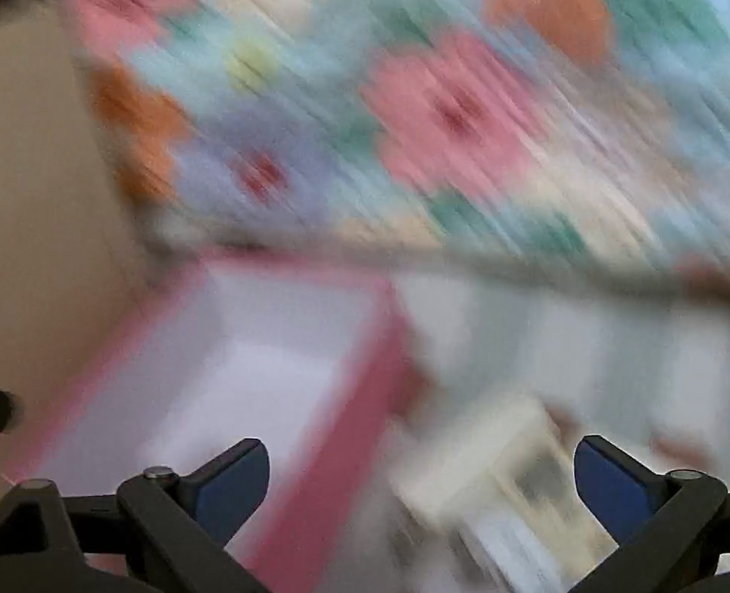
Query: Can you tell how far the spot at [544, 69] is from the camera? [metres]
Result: 0.389m
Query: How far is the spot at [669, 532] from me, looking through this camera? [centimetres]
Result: 6.6cm
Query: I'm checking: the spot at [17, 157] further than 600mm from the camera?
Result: no
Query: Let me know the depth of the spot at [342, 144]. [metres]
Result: 0.511m
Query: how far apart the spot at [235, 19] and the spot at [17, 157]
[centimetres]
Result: 22.7cm
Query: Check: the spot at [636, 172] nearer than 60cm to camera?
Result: yes
